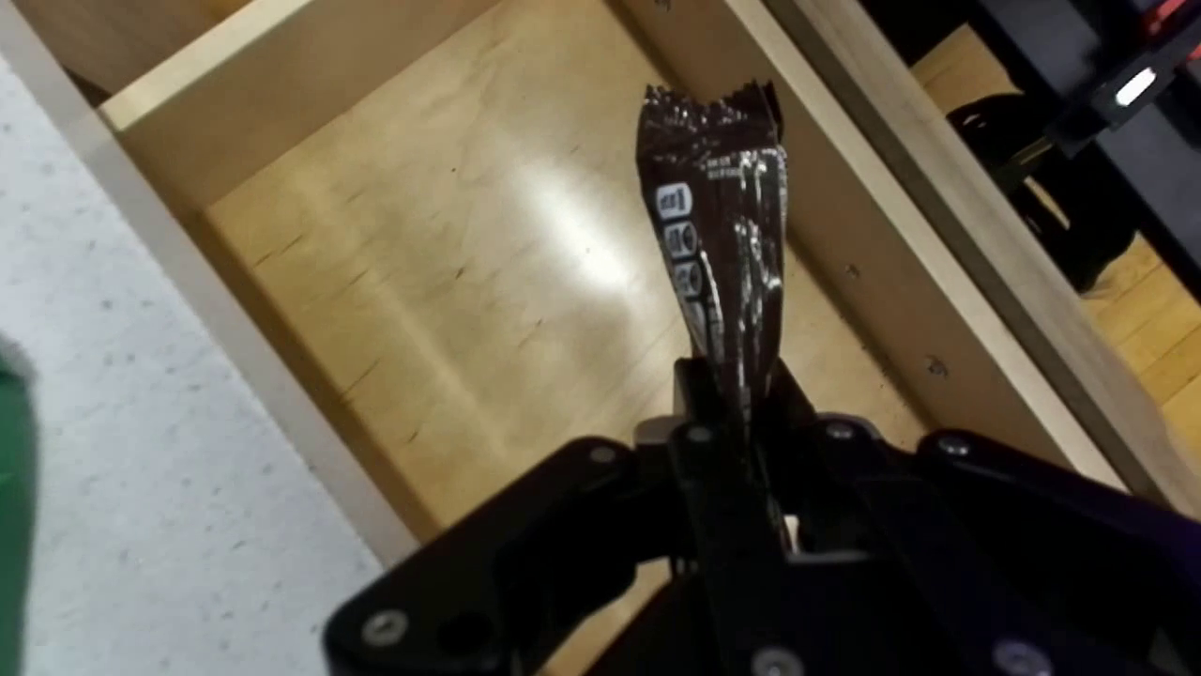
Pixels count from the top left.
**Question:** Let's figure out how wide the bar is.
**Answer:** approx. 2.5 cm

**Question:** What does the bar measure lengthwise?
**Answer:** approx. 6.4 cm

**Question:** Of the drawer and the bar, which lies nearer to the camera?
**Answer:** the bar

